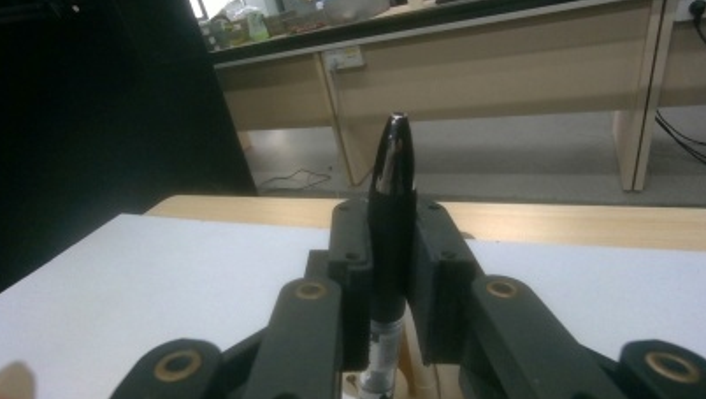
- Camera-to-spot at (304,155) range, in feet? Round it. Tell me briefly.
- Approximately 8ft.
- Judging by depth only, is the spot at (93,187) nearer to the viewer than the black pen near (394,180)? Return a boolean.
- false
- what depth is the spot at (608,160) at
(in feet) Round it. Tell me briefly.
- The camera is 5ft from the spot at (608,160).
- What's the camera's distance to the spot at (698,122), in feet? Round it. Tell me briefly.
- It's about 6ft away.
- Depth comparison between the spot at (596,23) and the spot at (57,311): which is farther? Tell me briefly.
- That's the spot at (596,23).
